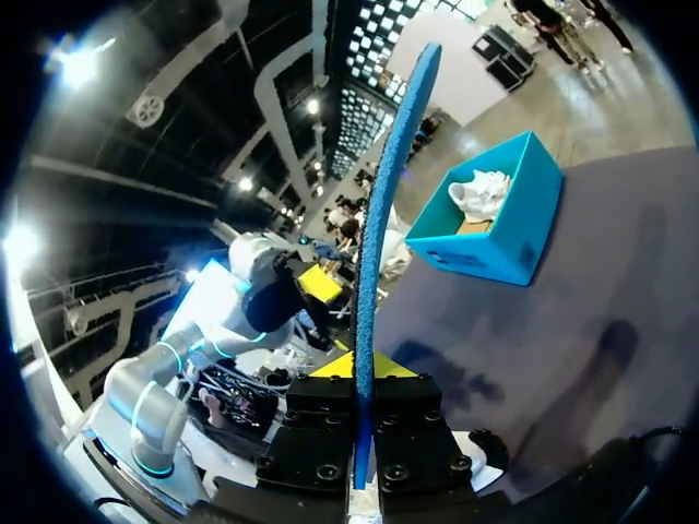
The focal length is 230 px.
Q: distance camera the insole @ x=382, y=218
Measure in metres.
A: About 0.074 metres.
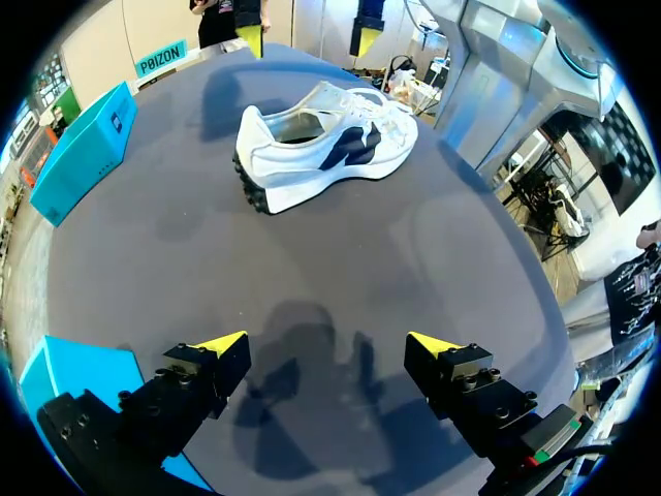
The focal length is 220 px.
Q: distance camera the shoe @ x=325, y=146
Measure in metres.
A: About 0.212 metres.
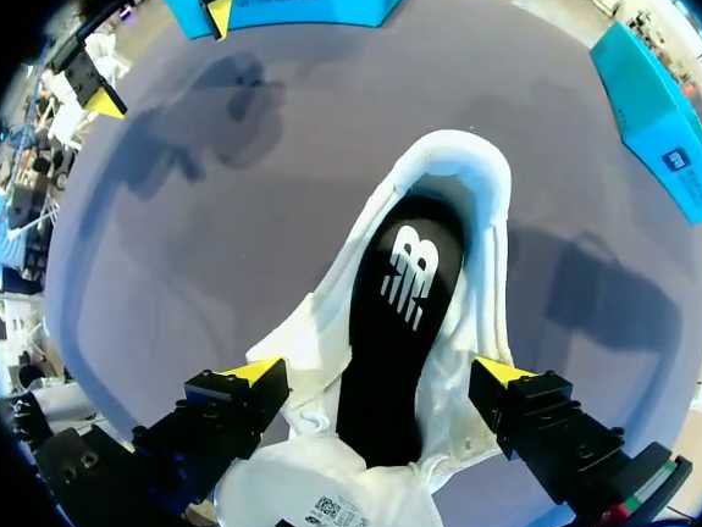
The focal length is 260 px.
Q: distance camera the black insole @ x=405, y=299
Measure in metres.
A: About 0.150 metres.
